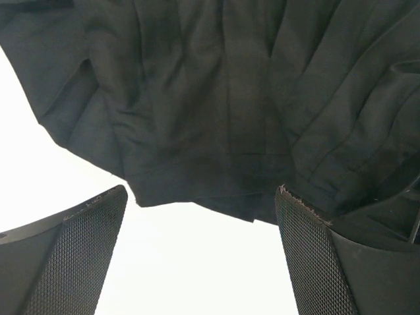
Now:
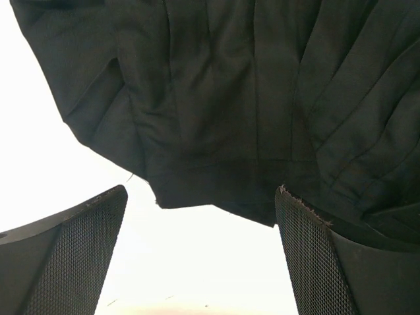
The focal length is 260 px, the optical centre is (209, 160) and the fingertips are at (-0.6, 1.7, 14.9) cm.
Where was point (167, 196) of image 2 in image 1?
[145, 195]
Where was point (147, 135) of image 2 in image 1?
[123, 134]
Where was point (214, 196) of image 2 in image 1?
[192, 193]
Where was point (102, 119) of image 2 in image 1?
[78, 121]
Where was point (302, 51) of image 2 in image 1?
[271, 47]
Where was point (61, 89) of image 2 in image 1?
[35, 90]
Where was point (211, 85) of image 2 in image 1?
[185, 83]
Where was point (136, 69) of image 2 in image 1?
[109, 69]
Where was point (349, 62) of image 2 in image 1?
[318, 56]
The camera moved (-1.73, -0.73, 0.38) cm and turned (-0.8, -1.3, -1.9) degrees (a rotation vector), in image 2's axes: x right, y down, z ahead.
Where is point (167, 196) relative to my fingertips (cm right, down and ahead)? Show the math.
Match in image 1: (145, 195)
Lens distortion: small
With the camera's turn undone = (145, 195) rotated by (0.8, 1.3, 1.9) degrees = (150, 189)
Disparity in x = 150 - 167 = -17 px
Pixels from centre = 150 - 209 = -59 px
Depth = (focal length * move right - pixels from centre * move ahead) / disparity = (260 * (-1.73) - (-59) * 0.38) / (-17) = (-449.8 - (-22.42)) / (-17) = -427.38 / (-17) = 25.1 cm
Right of the camera = (x - centre x) * depth / focal length = (167 - 209) * 25.1 / 260 = -4.1 cm
Down from the camera = (y - centre y) * depth / focal length = (196 - 160) * 25.1 / 260 = 3.5 cm
Offset = (right, down, depth) - fingertips = (-4.1, 3.5, 25.1) - (-0.6, 1.7, 14.9) = (-3.5, 1.8, 10.2) cm
Is that point where the fingertips would close? no
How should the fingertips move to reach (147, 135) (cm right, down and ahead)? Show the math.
Match in image 1: (123, 134)
Lens distortion: small
With the camera's turn undone = (123, 134) rotated by (0.8, 1.3, 1.9) degrees = (130, 128)
Disparity in x = 130 - 147 = -17 px
Pixels from centre = 130 - 209 = -79 px
Depth = (focal length * move right - pixels from centre * move ahead) / disparity = (260 * (-1.73) - (-79) * 0.38) / (-17) = (-449.8 - (-30.02)) / (-17) = -419.78 / (-17) = 24.7 cm
Right of the camera = (x - centre x) * depth / focal length = (147 - 209) * 24.7 / 260 = -5.9 cm
Down from the camera = (y - centre y) * depth / focal length = (135 - 160) * 24.7 / 260 = -2.4 cm
Offset = (right, down, depth) - fingertips = (-5.9, -2.4, 24.7) - (-0.6, 1.7, 14.9) = (-5.3, -4.1, 9.8) cm
Is that point where the fingertips would close? no
